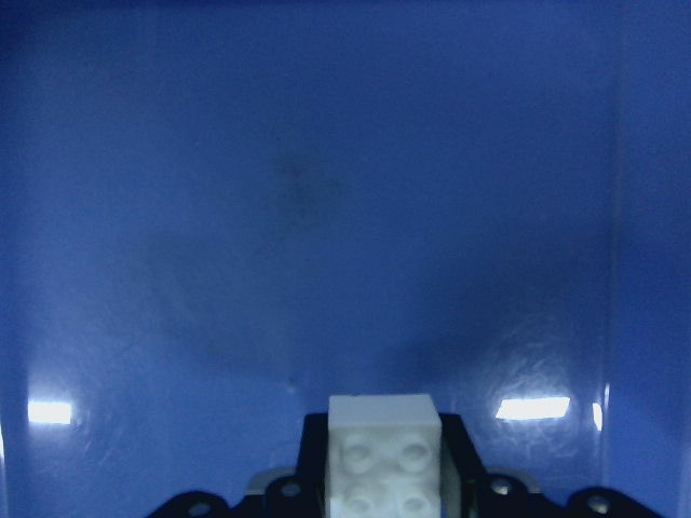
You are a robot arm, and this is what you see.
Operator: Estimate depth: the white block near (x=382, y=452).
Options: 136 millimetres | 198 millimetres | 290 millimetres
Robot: 136 millimetres
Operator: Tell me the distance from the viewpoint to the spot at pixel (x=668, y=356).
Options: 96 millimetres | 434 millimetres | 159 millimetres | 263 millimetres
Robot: 159 millimetres
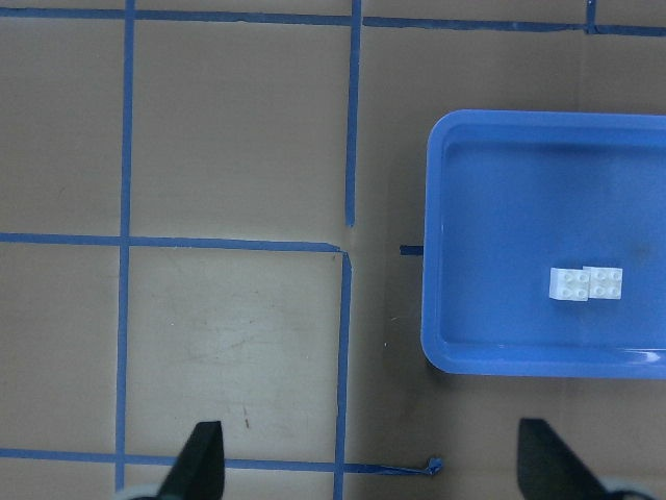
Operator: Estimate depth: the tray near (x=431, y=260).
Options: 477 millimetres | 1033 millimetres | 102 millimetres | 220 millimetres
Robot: 477 millimetres
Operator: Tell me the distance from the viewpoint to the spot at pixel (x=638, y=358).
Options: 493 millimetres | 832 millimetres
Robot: 493 millimetres
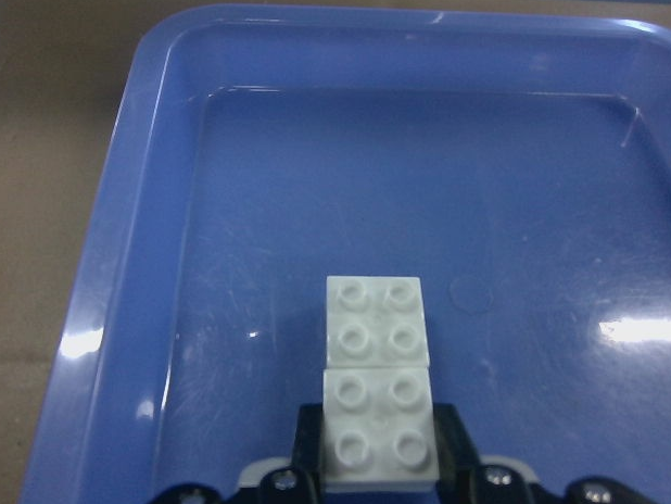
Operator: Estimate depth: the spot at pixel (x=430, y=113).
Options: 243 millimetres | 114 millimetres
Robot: 243 millimetres
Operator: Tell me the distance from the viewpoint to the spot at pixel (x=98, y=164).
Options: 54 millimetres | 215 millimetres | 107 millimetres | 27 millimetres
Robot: 215 millimetres
